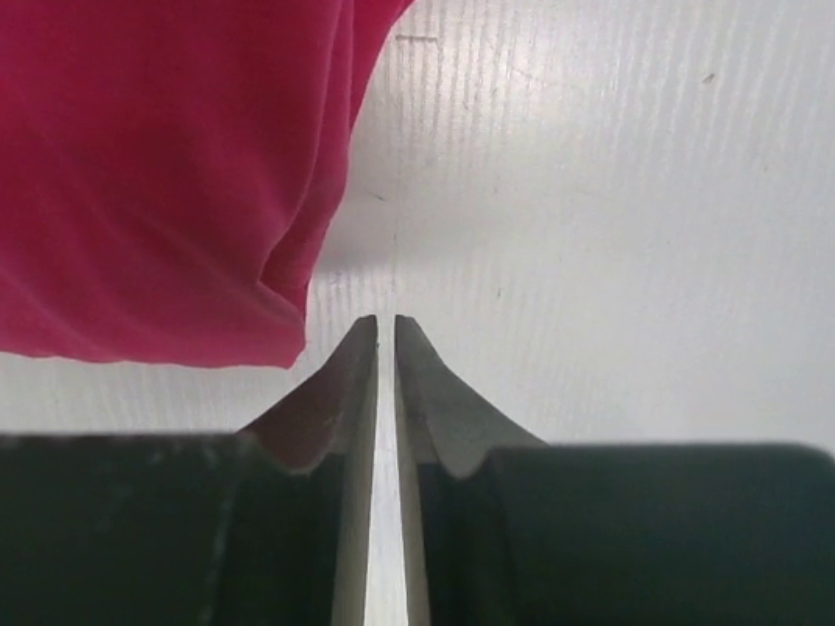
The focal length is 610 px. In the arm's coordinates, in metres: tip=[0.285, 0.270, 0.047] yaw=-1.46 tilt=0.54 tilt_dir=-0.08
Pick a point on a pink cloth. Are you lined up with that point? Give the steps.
Pink cloth: at (133, 61)
Going straight down, the gripper lands at: (372, 282)
Offset right in the picture ~ -0.045 m
Offset up in the picture ~ 0.064 m
Picture right, in the arm's axes = (cos(yaw), sin(yaw)) = (cos(-1.46), sin(-1.46)) = (0.111, -0.994)
Picture up, in the arm's axes = (-sin(yaw), cos(yaw)) = (0.994, 0.111)
Move = offset right * picture right + offset up * picture up = -0.045 * (0.111, -0.994) + 0.064 * (0.994, 0.111) = (0.059, 0.052) m
Target = tip + move = (0.285, 0.270) + (0.059, 0.052) = (0.344, 0.322) m
Length of the move = sqrt(0.059**2 + 0.052**2) = 0.079 m
Lined up (within 0.02 m)? 0.079 >= 0.02, so no
